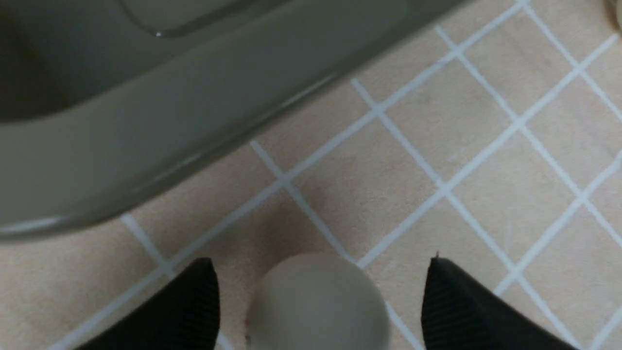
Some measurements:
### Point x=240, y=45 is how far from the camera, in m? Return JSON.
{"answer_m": 0.064}

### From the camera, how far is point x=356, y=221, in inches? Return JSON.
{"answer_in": 6.2}

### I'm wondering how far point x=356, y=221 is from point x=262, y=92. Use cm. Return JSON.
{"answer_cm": 10.0}

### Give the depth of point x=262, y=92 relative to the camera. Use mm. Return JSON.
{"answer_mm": 64}

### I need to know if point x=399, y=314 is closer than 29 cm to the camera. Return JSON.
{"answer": true}

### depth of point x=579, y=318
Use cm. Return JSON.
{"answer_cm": 16.6}

